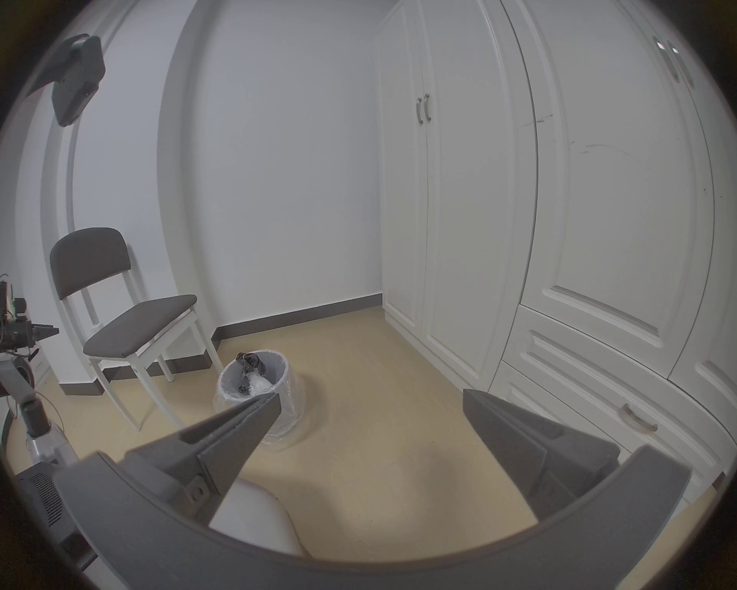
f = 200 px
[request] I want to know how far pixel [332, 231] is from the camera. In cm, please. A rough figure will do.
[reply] about 117 centimetres
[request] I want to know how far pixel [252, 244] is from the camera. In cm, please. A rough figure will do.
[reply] about 100 centimetres
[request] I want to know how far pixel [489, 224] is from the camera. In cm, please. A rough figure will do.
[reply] about 47 centimetres
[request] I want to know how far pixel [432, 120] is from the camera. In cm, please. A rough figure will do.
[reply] about 54 centimetres
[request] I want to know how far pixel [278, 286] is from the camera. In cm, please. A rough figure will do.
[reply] about 115 centimetres
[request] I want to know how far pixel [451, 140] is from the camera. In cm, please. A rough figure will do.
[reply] about 50 centimetres
